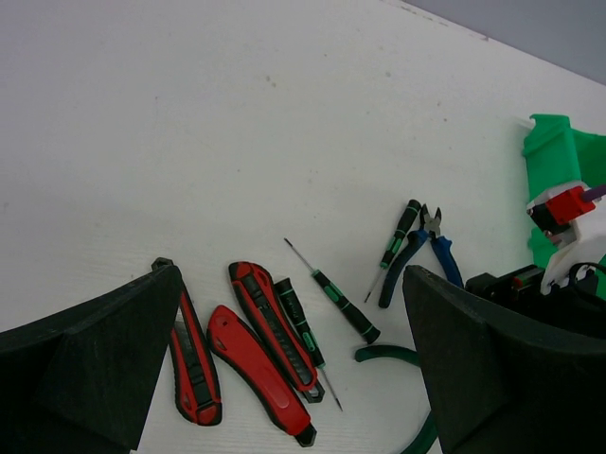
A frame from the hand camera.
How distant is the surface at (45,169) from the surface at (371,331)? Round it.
The Euclidean distance from the surface at (371,331) to the surface at (45,169) measures 36 cm.

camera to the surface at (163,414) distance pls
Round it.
The distance between the lens and the surface at (163,414) is 32 cm.

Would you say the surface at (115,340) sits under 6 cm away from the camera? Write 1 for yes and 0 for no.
0

